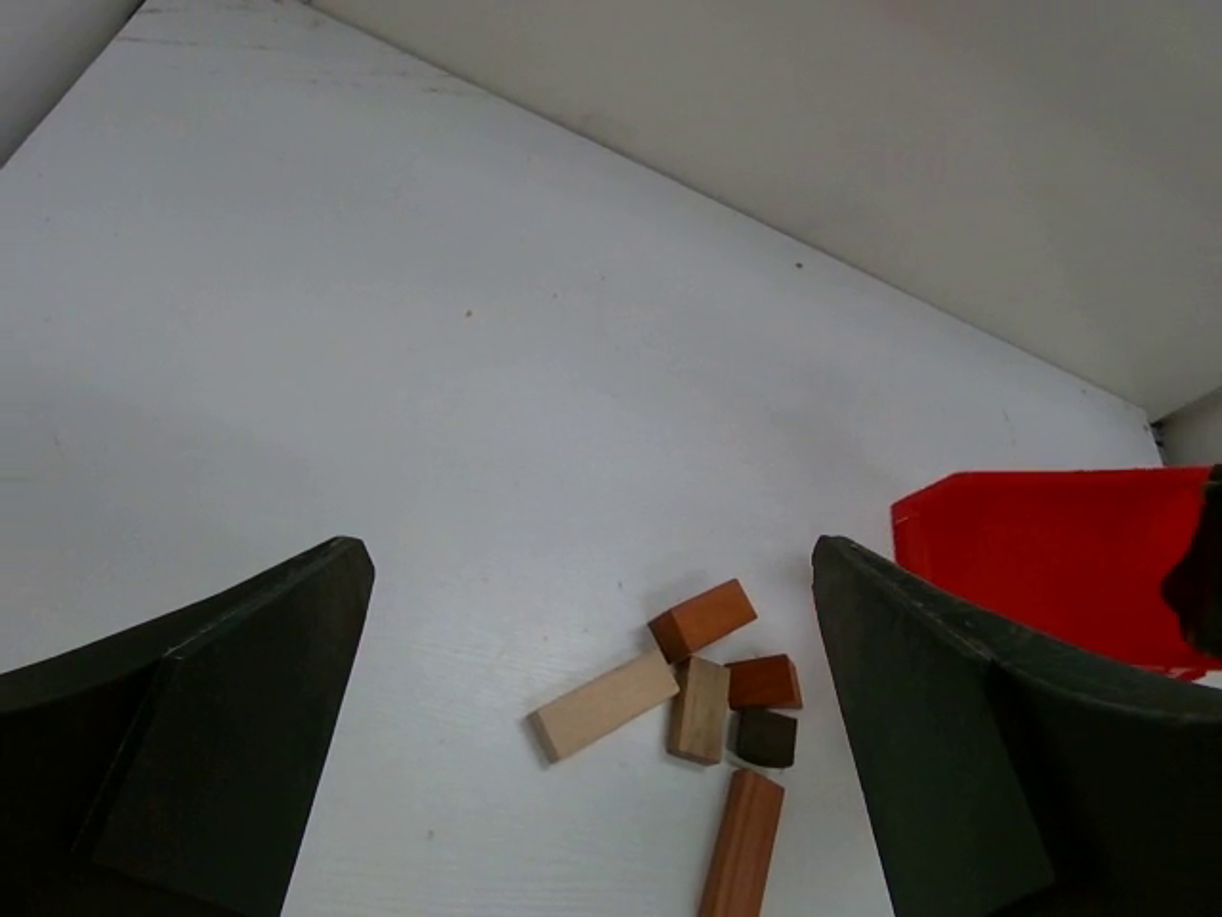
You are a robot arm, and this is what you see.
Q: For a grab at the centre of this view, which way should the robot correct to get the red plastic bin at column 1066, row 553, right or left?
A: right
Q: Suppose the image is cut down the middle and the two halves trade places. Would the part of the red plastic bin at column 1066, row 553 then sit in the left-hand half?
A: yes
